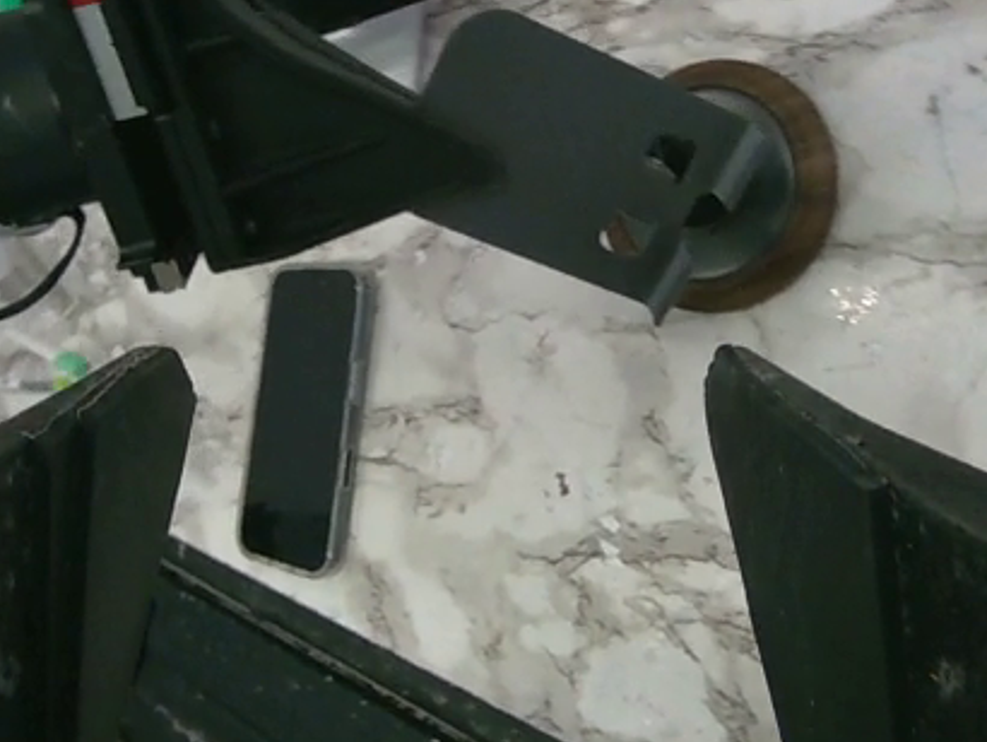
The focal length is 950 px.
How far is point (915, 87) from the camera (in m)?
0.320
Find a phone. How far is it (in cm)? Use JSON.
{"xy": [297, 495], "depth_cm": 46.1}
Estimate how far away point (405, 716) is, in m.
0.409
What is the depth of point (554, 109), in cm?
27.7
